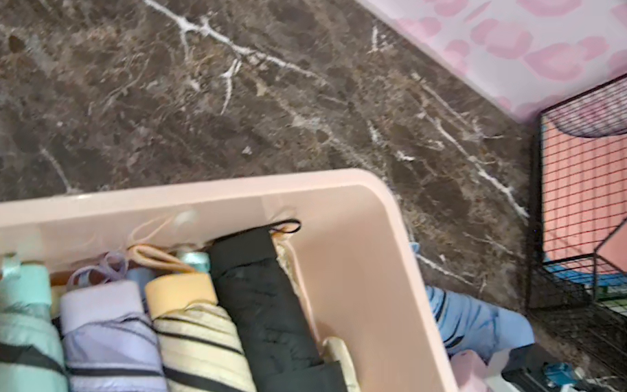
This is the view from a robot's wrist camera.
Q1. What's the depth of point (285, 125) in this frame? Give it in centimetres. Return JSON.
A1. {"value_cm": 51.0}

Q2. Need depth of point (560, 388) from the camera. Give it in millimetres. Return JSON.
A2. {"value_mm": 433}

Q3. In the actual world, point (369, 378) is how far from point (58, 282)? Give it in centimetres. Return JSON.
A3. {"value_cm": 23.9}

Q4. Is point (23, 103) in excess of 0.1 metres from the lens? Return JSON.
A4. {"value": true}

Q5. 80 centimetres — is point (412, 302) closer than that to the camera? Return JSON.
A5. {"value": true}

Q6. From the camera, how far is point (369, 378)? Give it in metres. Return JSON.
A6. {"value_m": 0.367}

